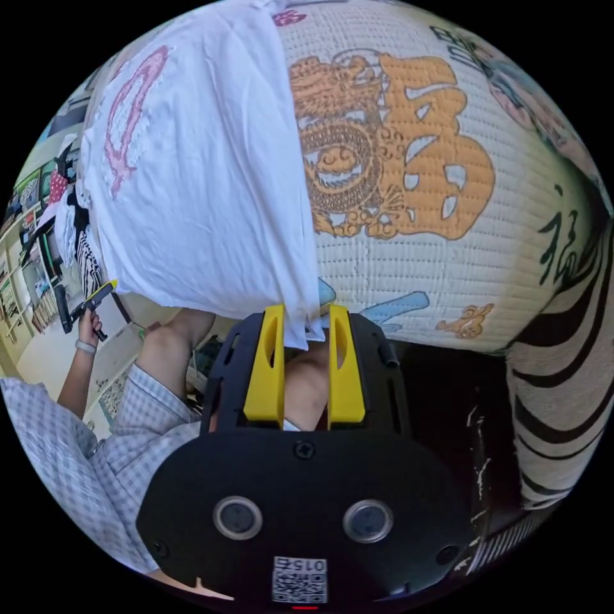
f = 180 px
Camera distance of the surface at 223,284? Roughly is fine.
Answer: roughly 19 cm
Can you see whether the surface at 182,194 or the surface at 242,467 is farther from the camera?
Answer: the surface at 182,194
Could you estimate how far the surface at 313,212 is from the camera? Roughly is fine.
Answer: roughly 12 cm
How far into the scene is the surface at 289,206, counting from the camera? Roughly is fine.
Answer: roughly 12 cm
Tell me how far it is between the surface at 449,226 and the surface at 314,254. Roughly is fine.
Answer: roughly 10 cm
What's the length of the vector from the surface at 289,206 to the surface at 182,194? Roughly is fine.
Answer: roughly 12 cm
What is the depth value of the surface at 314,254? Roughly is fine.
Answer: roughly 14 cm
